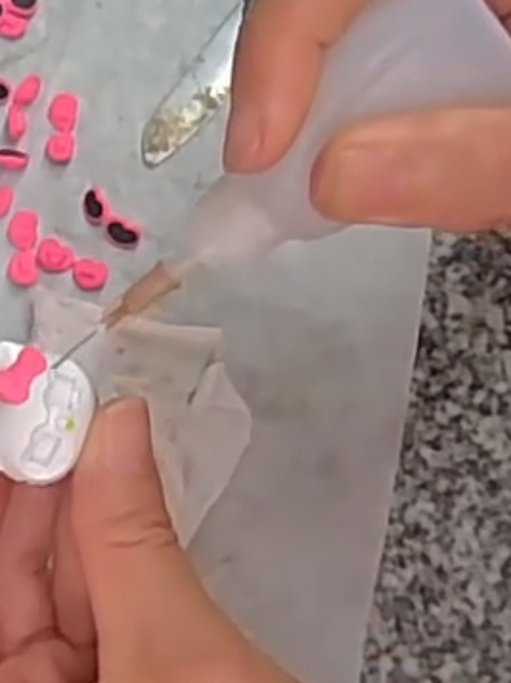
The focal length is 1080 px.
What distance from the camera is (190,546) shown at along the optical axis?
0.33 m

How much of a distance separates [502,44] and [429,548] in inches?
7.72

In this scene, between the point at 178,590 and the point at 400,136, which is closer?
the point at 400,136

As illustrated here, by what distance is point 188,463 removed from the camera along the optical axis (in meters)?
0.34

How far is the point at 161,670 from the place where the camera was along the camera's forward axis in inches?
7.73

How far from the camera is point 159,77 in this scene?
1.221 ft

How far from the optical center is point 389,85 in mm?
181

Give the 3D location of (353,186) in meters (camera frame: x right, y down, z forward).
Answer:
(0.016, -0.026, 0.182)

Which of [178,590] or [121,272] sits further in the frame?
[121,272]

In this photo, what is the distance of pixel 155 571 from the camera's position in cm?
20.7

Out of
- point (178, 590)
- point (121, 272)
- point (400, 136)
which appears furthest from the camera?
point (121, 272)

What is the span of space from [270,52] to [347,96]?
0.02 meters

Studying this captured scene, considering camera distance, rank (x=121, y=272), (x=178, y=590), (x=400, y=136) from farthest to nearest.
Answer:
(x=121, y=272) > (x=178, y=590) > (x=400, y=136)

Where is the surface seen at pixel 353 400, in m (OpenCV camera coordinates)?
(0.030, 0.018, 0.351)

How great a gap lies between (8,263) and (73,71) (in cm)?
7.3

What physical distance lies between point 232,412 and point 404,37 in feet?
0.60

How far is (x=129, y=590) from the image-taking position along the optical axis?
0.20 metres

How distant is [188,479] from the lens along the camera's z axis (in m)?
0.33

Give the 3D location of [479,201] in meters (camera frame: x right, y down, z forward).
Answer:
(0.036, -0.023, 0.182)

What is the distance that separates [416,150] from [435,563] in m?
0.19

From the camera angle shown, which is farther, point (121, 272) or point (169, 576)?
point (121, 272)

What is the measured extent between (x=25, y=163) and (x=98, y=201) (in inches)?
1.12

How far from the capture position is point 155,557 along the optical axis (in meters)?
0.21
